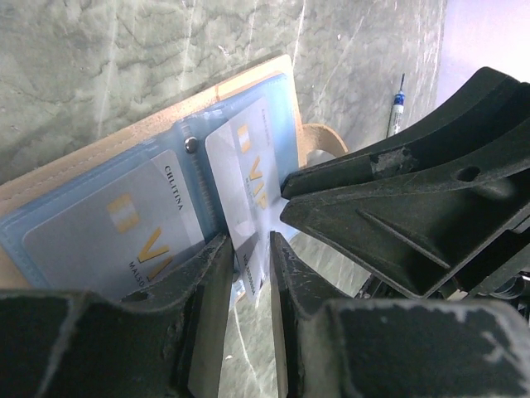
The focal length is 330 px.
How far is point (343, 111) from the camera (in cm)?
24.4
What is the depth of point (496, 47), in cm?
50.2
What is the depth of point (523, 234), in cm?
13.8
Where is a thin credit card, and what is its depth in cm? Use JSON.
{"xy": [118, 240], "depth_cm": 10.5}
